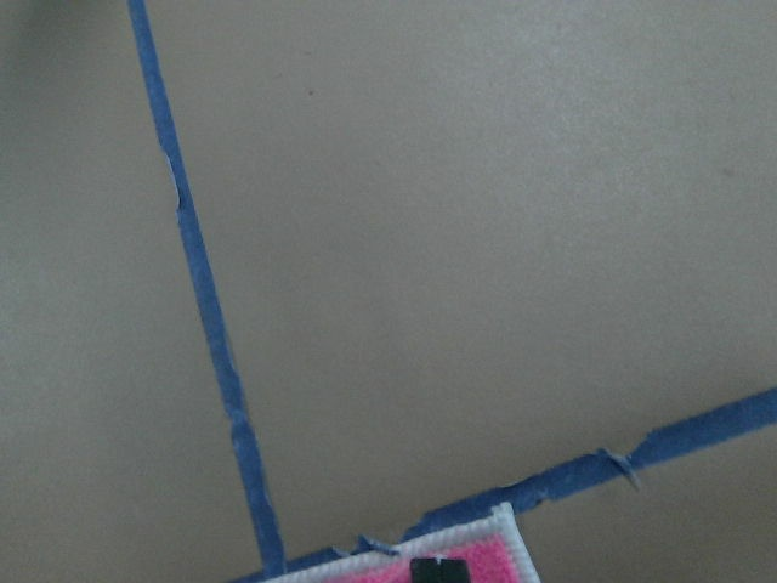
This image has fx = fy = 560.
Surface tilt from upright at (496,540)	86 degrees
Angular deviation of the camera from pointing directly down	22 degrees
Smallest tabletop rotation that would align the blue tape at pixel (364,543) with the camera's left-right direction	0 degrees
